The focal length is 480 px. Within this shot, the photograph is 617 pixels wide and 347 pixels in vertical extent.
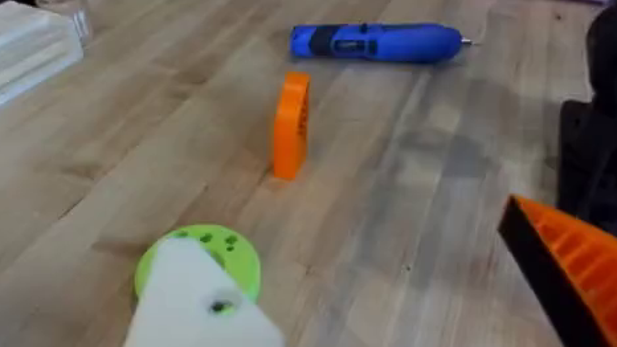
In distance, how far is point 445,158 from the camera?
48.0cm

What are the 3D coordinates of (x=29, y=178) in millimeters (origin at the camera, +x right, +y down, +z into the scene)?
(-264, 4, 443)

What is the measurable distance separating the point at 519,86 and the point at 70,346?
0.54 meters

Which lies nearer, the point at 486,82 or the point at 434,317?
the point at 434,317

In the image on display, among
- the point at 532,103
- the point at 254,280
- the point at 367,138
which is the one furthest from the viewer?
the point at 532,103

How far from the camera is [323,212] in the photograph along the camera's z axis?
1.373 ft

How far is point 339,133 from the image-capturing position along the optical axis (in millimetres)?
507

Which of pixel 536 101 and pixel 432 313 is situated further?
pixel 536 101

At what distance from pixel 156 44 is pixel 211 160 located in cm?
26.9

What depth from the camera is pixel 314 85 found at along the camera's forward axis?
0.58 metres

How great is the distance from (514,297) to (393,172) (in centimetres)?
15.3

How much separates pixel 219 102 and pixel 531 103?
0.35m

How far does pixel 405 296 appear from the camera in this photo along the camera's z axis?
0.36 meters

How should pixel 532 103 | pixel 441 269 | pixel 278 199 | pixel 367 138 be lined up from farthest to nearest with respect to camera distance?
pixel 532 103 → pixel 367 138 → pixel 278 199 → pixel 441 269

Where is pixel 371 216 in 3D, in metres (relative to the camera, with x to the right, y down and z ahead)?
(0.054, 0.037, 0.417)

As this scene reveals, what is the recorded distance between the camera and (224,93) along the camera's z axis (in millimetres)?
560

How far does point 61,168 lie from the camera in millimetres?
454

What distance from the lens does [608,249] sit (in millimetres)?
138

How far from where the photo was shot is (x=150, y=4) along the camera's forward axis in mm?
751

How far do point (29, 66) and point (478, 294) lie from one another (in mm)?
548

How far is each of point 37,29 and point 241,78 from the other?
252 millimetres

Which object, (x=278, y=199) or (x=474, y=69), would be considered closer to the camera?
(x=278, y=199)

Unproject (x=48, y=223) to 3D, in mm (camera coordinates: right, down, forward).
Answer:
(-222, 42, 400)
